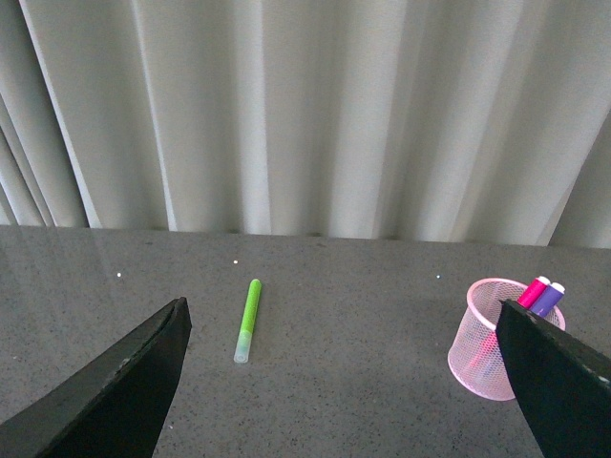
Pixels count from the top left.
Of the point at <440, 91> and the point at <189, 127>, the point at <440, 91> is higher.
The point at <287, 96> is 233 millimetres above the table.
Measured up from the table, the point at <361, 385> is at 0 millimetres.
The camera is 350 millimetres above the table.
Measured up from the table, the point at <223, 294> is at 0 millimetres.
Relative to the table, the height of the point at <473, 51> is 303 millimetres.
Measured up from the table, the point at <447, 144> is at 171 millimetres.
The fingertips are 279 millimetres off the table.
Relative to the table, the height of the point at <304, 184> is 89 millimetres.
